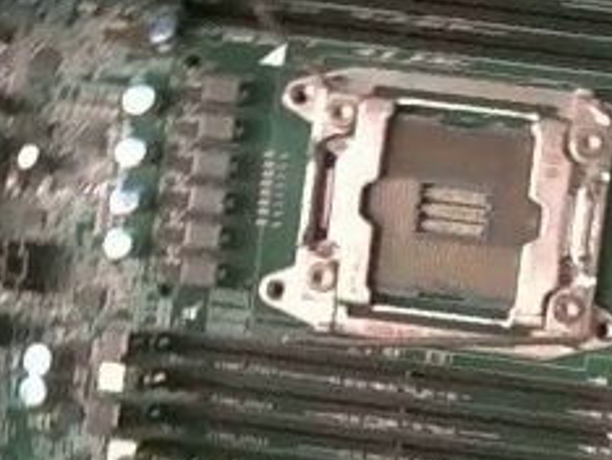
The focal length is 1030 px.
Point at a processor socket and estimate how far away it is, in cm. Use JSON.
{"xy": [453, 207], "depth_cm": 29.3}
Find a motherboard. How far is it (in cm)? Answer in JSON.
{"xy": [396, 273], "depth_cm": 29.3}
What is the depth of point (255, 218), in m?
0.297
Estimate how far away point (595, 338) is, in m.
0.293
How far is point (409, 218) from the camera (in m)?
0.293
